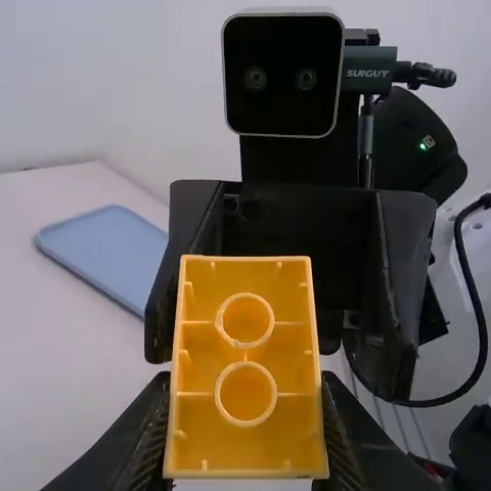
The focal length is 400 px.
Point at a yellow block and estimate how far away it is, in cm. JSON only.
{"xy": [248, 352], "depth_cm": 8.9}
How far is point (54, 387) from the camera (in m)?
0.366
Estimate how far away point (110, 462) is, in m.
0.056
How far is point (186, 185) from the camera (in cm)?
15.4
